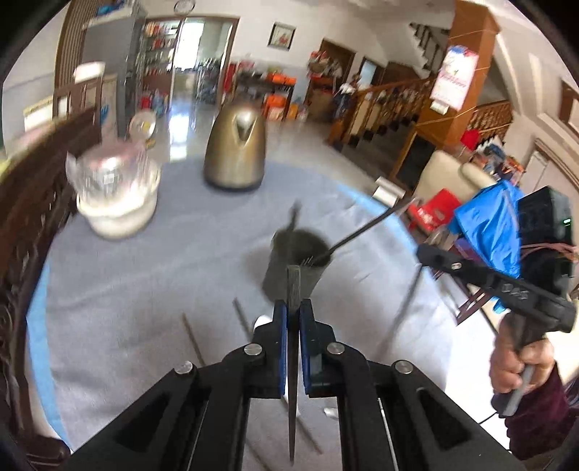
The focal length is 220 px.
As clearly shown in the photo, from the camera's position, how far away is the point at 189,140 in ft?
7.11

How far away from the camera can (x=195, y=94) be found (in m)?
3.25

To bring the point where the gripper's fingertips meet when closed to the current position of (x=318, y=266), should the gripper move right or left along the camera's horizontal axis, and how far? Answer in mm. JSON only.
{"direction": "right", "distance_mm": 37}

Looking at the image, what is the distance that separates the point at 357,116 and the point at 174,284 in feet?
10.34

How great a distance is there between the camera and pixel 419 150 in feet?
5.85

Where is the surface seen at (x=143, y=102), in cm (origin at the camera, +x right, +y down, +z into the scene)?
(-231.8, -233.0, 242.1)

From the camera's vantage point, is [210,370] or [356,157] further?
[356,157]

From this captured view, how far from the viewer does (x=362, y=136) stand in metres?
2.85

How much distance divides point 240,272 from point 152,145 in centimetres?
239.4

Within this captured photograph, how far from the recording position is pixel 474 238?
0.99 meters

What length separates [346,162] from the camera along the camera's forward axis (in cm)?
262.0

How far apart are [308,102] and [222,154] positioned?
179.09 inches

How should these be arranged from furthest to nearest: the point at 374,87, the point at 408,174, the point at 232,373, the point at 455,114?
1. the point at 374,87
2. the point at 408,174
3. the point at 455,114
4. the point at 232,373

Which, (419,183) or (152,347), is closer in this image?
(152,347)

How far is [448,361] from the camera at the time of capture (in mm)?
308

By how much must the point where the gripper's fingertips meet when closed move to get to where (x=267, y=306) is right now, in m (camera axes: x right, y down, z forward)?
(-0.031, 0.053, 0.195)

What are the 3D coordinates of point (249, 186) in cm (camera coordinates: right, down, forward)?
(-9.3, -14.7, 50.7)

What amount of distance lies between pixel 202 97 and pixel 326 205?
4311 millimetres

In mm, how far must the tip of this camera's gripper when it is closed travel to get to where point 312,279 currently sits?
153

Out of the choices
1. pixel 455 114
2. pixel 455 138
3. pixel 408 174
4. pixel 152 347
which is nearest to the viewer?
pixel 152 347

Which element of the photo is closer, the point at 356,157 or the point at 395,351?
the point at 395,351

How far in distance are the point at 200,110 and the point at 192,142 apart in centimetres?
175.6

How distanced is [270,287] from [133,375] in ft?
0.77

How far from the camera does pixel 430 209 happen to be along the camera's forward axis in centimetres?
148.4

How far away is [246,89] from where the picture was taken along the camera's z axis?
3.13m

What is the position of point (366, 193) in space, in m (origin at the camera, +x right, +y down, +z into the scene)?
(0.774, -0.548, 2.082)

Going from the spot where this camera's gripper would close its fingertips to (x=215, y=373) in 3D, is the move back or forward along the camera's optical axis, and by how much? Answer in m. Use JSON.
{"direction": "back", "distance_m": 0.054}
